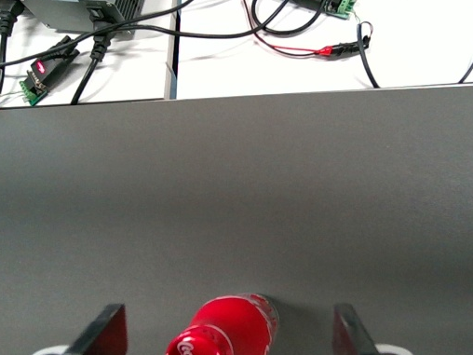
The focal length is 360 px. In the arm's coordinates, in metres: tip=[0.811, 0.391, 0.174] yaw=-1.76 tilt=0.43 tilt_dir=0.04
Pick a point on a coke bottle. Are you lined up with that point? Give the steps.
Coke bottle: at (223, 344)
Where the gripper would land: (245, 305)
Error right in the image: about -0.006 m
Error up in the image: about -0.016 m
Image right, in the arm's axes = (cos(yaw), sin(yaw)) = (cos(-1.76), sin(-1.76)) = (-0.188, -0.982)
Image up, in the arm's axes = (-sin(yaw), cos(yaw)) = (0.982, -0.188)
Move = error right * image right + error up * image up = -0.006 * (-0.188, -0.982) + (-0.016) * (0.982, -0.188) = (-0.015, 0.009) m
Target = tip + move = (0.811, 0.391) + (-0.015, 0.009) = (0.796, 0.400) m
Length of the move = sqrt((-0.015)^2 + 0.009^2) = 0.017 m
Lined up (within 0.02 m)? 0.017 < 0.02, so yes
